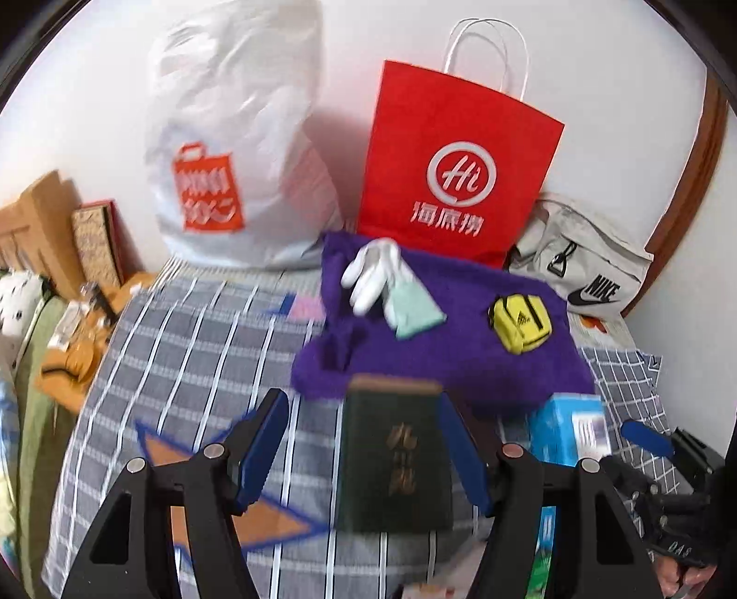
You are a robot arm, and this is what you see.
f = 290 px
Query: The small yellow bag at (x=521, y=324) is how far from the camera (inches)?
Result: Approx. 13.8 in
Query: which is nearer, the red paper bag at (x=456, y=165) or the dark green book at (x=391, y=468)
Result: The dark green book
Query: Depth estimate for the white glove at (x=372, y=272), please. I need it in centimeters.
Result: Approx. 29.8 cm
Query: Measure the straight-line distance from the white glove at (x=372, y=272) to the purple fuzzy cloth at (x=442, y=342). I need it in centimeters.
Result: Approx. 11.5 cm
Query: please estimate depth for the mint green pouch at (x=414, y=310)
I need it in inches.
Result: Approx. 12.4 in
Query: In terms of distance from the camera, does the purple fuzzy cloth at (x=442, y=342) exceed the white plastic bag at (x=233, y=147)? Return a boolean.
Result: True
